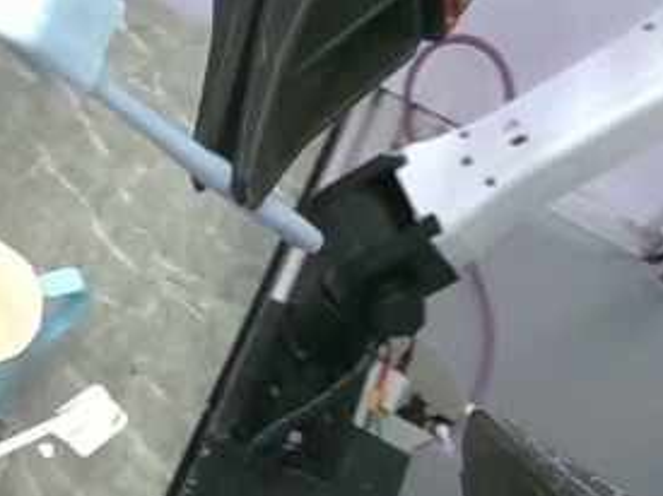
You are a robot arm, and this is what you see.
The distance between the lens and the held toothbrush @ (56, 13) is 199 mm.
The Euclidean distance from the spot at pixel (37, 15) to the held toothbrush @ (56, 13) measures 5 mm.
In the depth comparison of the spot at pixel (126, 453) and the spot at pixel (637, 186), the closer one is the spot at pixel (126, 453).
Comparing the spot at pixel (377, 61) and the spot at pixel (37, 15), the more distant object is the spot at pixel (377, 61).
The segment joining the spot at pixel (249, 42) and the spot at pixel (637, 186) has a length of 679 mm.
